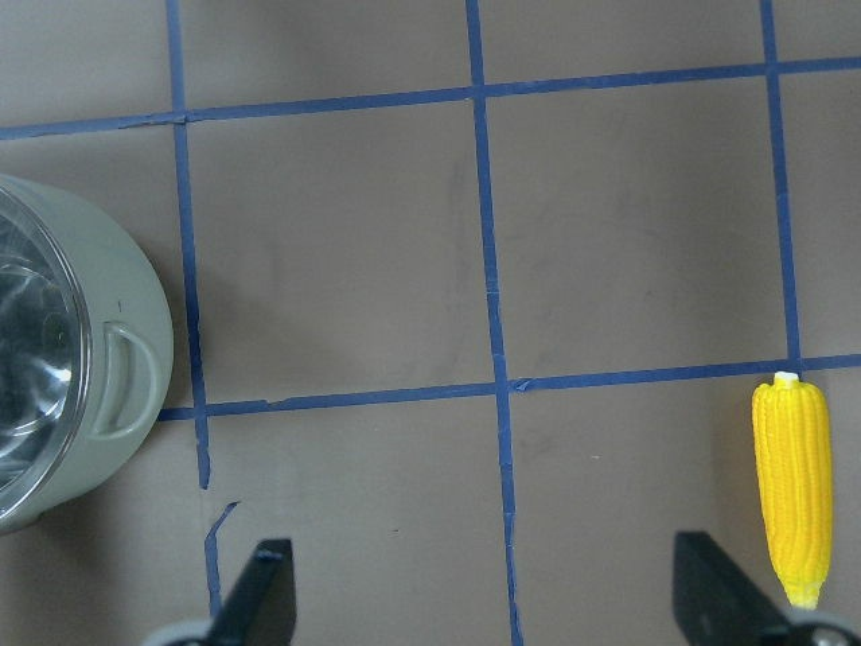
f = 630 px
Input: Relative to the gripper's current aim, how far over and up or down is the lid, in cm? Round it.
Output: 29 cm left, 3 cm up
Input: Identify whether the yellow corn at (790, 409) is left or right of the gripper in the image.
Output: right
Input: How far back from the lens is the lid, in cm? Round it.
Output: 45 cm
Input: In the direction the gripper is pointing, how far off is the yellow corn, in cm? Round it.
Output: 30 cm
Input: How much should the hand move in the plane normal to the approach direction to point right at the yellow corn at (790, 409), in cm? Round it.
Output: 25 cm right, 4 cm down
